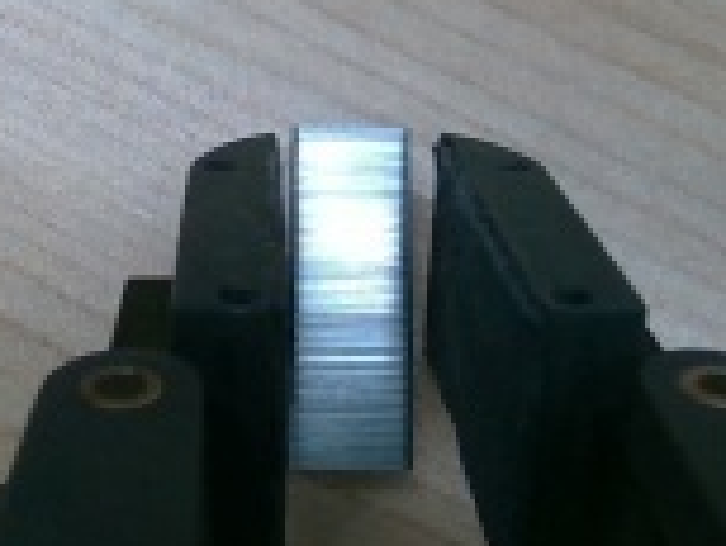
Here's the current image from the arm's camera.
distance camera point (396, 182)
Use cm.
Around 9 cm.

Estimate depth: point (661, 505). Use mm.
Around 68 mm.

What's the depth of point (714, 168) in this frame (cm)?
Around 12 cm.

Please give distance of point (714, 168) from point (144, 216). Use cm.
Around 6 cm.

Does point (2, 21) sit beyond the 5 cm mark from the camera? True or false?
True.

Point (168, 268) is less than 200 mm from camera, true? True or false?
True.

